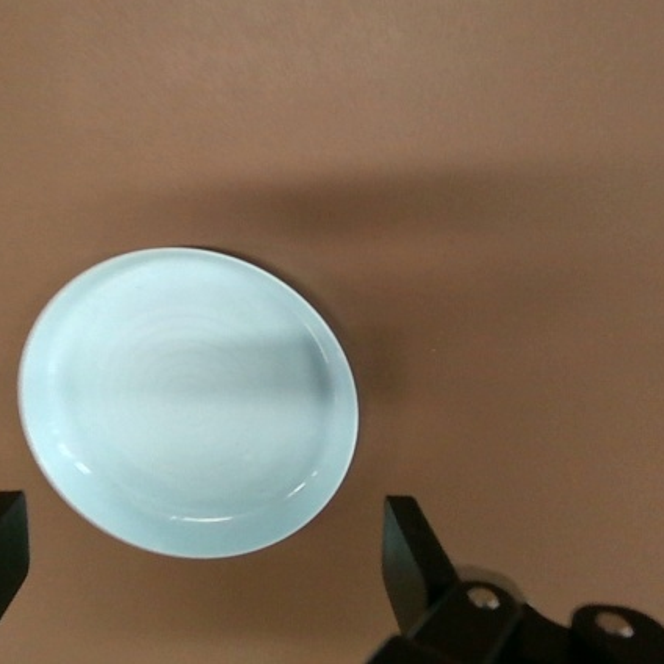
What's the distance to the plate near <188, 403> from the camera position? Measure in centimeters. No need to be exact. Tell me briefly.

The camera sees the plate near <188, 403> at a depth of 34 centimeters.

Are you pointing at the plate near <188, 403> closely enough that the miss is under 1.3 centimeters? Write 1 for yes and 0 for no.

0

